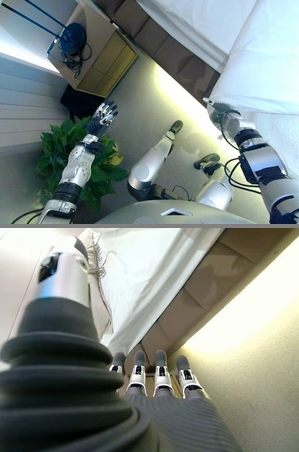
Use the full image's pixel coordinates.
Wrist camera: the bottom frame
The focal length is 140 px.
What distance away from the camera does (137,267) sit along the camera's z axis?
65.2 centimetres

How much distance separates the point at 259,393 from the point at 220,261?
52.1 centimetres

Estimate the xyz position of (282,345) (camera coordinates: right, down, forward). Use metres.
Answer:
(0.526, 0.012, 0.486)

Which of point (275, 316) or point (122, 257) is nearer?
point (275, 316)

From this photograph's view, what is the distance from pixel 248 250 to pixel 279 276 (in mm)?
191

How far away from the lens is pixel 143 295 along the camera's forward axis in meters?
0.65

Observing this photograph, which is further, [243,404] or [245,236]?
[243,404]

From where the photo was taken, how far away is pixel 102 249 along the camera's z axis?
1.04 meters

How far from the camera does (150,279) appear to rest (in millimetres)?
603

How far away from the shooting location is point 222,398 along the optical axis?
621 millimetres

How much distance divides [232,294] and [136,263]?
1.419 ft

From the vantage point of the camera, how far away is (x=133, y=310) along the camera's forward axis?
701 millimetres

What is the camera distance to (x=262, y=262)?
0.42 meters

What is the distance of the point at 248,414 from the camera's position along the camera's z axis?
0.54 m

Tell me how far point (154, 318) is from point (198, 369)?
1.148ft

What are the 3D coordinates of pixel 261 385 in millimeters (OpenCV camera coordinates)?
(479, 165, 520)

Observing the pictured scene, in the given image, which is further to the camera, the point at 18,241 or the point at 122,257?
the point at 18,241

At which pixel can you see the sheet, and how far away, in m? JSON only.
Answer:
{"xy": [149, 274], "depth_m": 0.595}
